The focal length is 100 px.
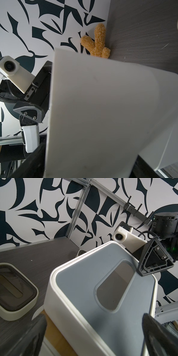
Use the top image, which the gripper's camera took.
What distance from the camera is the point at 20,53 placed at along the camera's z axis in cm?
59.6

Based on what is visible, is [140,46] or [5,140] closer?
[140,46]

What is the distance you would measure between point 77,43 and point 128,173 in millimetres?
749

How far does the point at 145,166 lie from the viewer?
0.214 feet

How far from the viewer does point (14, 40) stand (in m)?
0.572

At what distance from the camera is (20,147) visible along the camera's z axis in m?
0.777

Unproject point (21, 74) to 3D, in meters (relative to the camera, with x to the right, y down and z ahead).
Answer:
(-0.163, -0.033, 0.238)

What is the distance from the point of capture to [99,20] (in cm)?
74.3

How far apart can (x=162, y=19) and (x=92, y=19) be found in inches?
18.92

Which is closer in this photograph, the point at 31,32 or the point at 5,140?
the point at 31,32

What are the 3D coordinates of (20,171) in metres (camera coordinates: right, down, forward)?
(-0.042, 0.047, 0.060)

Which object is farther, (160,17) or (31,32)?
(31,32)

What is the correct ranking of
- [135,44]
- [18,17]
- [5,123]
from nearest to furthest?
[135,44] → [18,17] → [5,123]

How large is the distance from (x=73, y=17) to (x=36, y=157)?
774 mm

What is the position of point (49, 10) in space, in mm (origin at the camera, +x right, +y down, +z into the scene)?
(-241, -440, 609)

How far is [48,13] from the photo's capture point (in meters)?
0.610

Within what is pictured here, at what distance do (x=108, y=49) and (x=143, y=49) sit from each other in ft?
0.729

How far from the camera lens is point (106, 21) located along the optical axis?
0.769 m

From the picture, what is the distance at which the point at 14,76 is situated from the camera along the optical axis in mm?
228

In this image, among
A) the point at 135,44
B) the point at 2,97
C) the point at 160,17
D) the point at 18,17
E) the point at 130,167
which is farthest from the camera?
the point at 18,17

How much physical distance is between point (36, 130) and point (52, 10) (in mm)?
638

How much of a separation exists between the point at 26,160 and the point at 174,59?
439 millimetres

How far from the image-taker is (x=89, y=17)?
0.712 m
